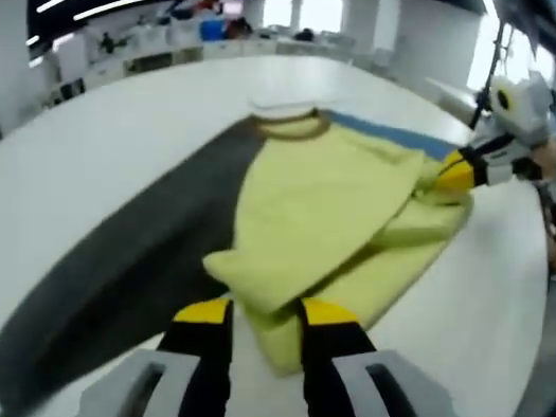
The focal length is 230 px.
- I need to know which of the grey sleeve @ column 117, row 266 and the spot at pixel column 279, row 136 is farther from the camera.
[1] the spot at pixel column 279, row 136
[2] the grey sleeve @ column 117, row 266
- 1
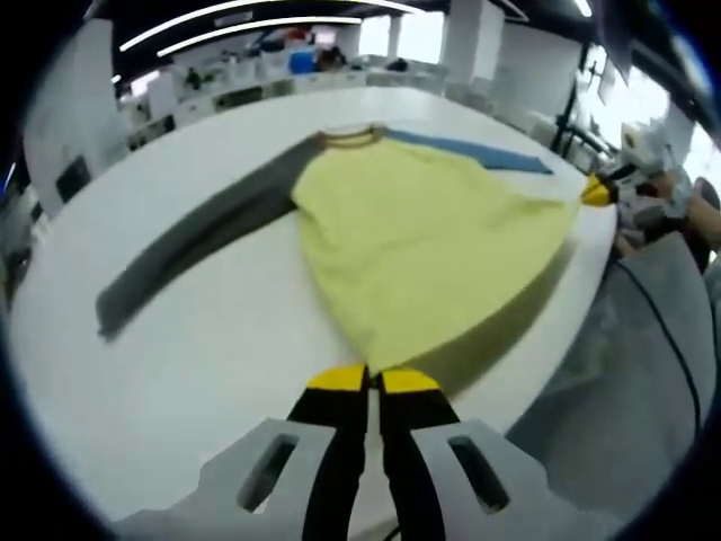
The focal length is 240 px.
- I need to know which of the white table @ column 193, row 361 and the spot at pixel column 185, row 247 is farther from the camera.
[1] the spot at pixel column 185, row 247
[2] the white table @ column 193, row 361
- 1
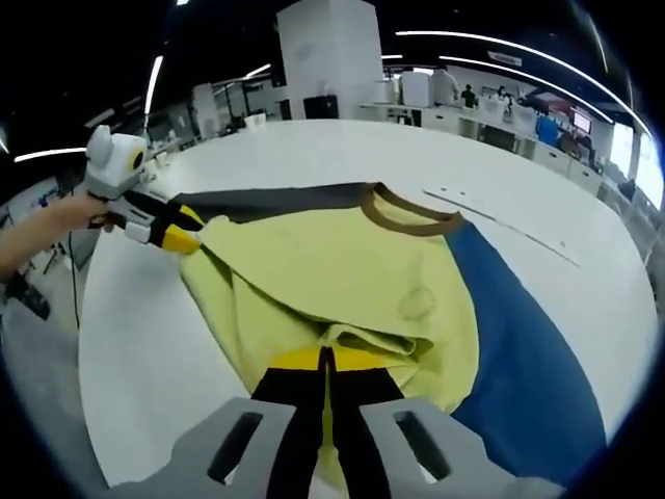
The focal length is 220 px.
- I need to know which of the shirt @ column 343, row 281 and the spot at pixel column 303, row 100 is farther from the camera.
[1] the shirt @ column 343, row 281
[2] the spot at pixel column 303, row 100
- 2
